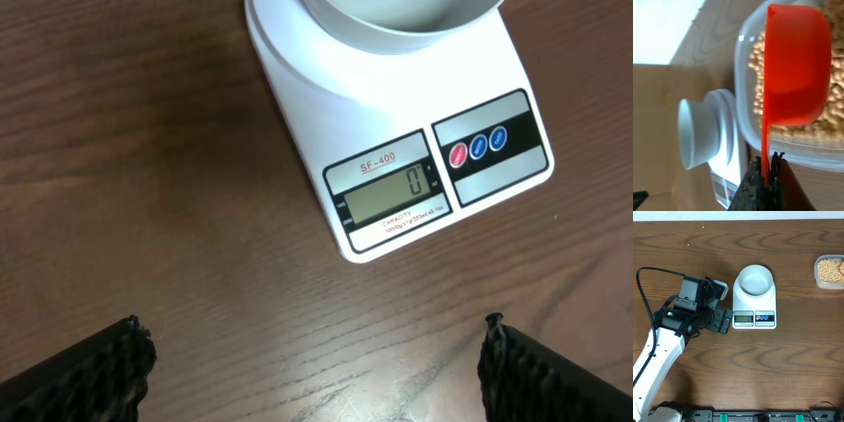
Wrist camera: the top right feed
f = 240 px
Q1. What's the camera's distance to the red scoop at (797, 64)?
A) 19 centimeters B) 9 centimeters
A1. B

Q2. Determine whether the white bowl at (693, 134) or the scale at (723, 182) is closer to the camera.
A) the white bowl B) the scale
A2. A

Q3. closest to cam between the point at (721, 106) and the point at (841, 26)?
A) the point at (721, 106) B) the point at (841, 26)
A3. B

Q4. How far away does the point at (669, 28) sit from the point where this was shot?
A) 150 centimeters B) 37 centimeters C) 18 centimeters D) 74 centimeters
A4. D

